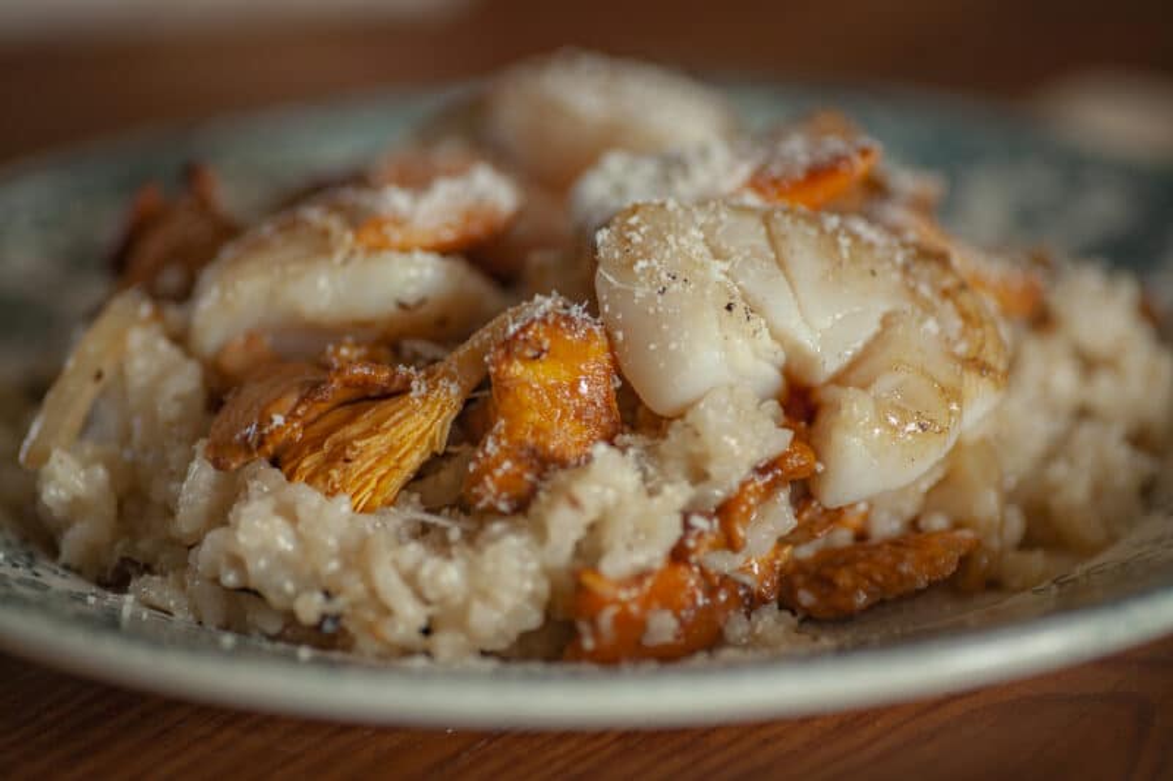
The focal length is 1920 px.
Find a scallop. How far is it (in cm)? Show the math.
Position in the image: (804, 330)
Edges: (598, 254), (994, 400)
Size in pixels = √((994 - 598)² + (400 - 254)²) = 422 px
Physical size ≈ 5.2 cm
Distance = focal length × physical size / size in pixels = 1920 × 5.2 / 422 = 23.7 cm
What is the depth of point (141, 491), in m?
0.251
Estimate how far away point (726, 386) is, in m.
0.229
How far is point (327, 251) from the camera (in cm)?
25.5
